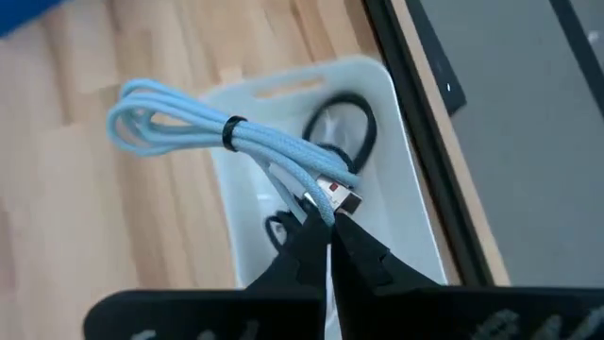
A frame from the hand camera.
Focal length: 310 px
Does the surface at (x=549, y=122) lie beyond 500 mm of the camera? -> yes
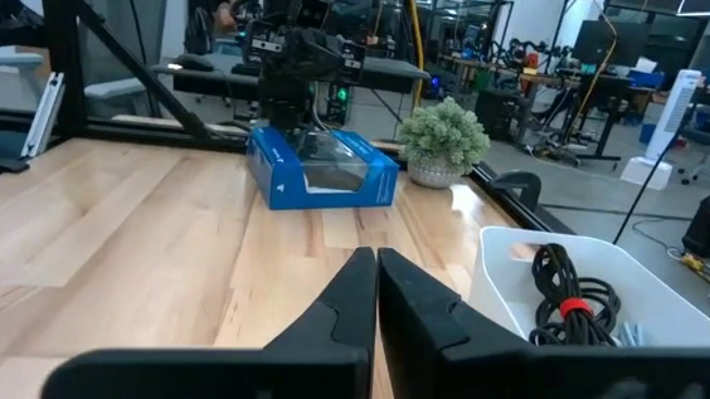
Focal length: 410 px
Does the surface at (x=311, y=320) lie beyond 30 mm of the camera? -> yes
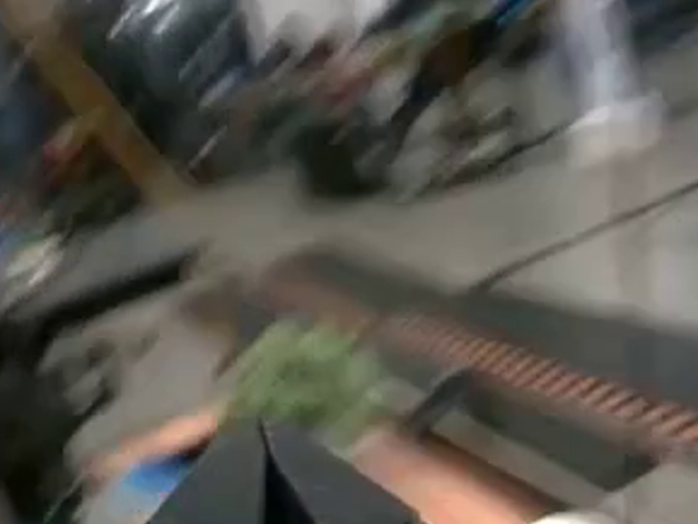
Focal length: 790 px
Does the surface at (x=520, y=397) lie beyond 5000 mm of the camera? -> no
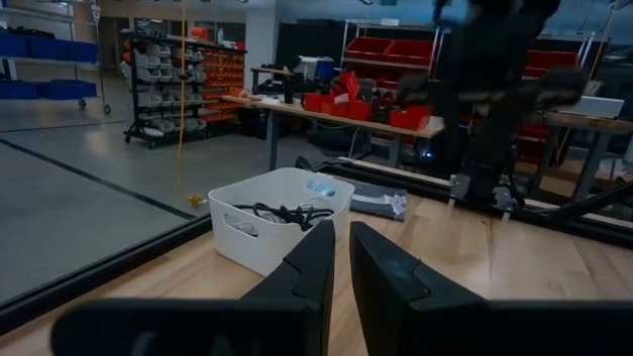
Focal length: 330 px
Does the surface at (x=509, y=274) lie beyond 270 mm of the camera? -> yes
